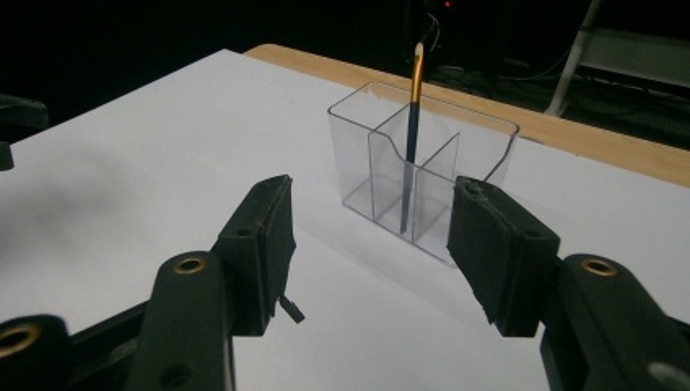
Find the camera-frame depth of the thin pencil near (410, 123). Roughly 0.276 m.
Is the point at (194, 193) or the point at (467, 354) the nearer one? The point at (467, 354).
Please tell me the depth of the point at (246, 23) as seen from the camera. Roughly 1.182 m.
